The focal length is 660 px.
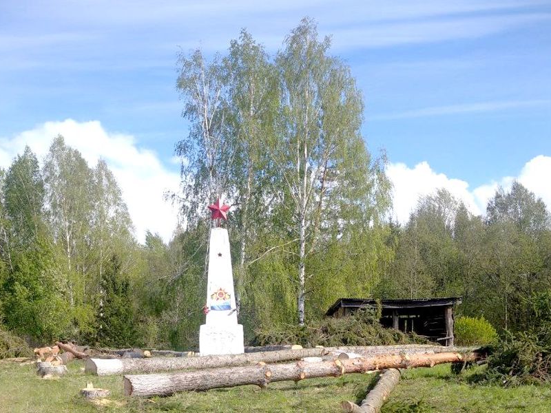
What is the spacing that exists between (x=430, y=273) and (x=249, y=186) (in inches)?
592

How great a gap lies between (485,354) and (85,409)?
25.6 ft

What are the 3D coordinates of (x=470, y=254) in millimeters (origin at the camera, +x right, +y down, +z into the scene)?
(11457, 2808, 38909)

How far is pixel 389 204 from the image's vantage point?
29.4 metres

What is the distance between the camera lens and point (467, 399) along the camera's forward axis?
409 inches

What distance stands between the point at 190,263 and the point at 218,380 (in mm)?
17726

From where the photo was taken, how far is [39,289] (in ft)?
115

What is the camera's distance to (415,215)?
196ft

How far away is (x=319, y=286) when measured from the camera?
28.2m

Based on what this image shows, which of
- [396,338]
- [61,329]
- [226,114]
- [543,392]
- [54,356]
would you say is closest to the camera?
[543,392]

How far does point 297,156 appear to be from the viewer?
28344 mm

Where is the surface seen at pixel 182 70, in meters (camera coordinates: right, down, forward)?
(-4.20, -6.17, 29.88)

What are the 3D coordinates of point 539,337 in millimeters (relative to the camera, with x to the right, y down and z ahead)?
(4949, 2459, 12443)

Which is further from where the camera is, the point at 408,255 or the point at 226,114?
the point at 408,255

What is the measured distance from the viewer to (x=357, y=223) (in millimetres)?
28801

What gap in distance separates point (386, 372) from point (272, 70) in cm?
1953

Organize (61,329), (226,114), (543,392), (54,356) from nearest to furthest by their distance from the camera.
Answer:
(543,392), (54,356), (226,114), (61,329)

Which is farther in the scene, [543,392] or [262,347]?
[262,347]

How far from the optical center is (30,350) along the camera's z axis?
21.6 metres

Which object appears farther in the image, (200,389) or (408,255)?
(408,255)

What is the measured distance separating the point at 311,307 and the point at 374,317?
21.9 feet

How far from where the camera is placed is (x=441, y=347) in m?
20.2

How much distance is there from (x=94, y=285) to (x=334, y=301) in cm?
1901
